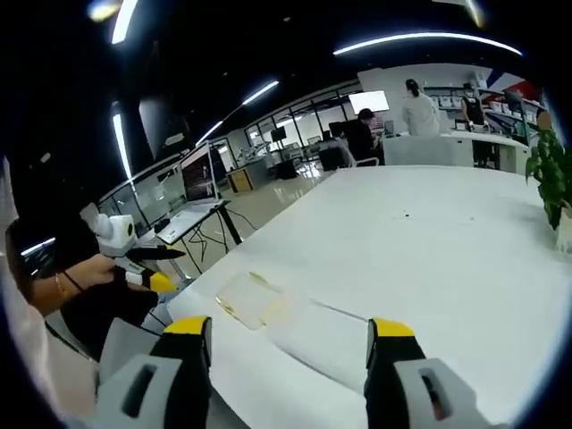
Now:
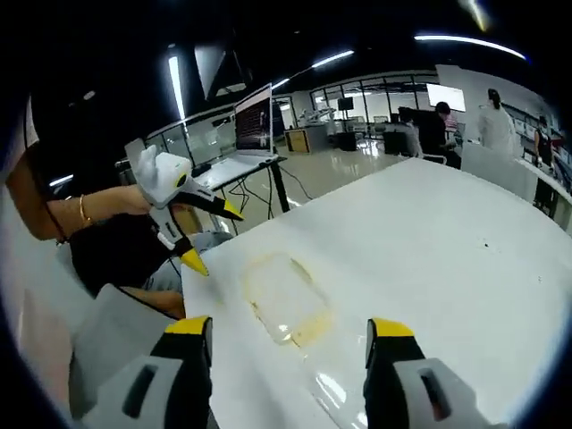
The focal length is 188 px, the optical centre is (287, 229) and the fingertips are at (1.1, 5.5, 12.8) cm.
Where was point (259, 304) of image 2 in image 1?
[233, 308]
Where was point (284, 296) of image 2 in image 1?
[250, 299]
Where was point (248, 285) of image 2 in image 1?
[222, 300]
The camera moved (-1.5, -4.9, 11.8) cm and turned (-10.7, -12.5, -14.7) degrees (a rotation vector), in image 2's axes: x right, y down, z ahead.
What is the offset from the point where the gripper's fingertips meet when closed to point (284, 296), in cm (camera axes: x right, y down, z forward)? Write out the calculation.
In image 1: (250, 299)
Lens distortion: small
Corrected for the turn = (250, 299) rotated by (10.7, 12.5, 14.7) degrees = (281, 255)
Disparity in y = 255 - 296 = -41 px
Pixels from centre = 255 - 229 = 26 px
Depth = (focal length * move down - pixels from centre * move ahead) / disparity = (188 * (-4.9) - 26 * 11.8) / (-41) = (-921.2 - 306.8) / (-41) = -1228 / (-41) = 30.0 cm
Right of the camera ~ -0.5 cm
Down from the camera ~ 11.2 cm
Offset = (right, down, depth) - fingertips = (-0.5, 11.2, 30.0) - (1.1, 5.5, 12.8) = (-1.6, 5.7, 17.2) cm
Is that point where the fingertips would close? no
